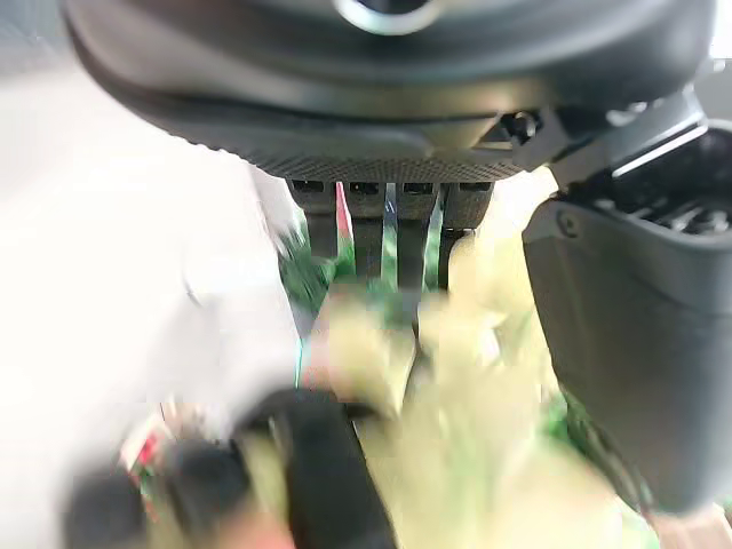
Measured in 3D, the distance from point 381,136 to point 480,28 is 0.020 m.
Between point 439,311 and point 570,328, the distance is 0.065 m.
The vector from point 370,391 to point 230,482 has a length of 0.054 m.
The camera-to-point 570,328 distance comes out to 0.074 m.
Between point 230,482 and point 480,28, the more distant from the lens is point 230,482.
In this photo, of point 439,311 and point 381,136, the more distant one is point 439,311.
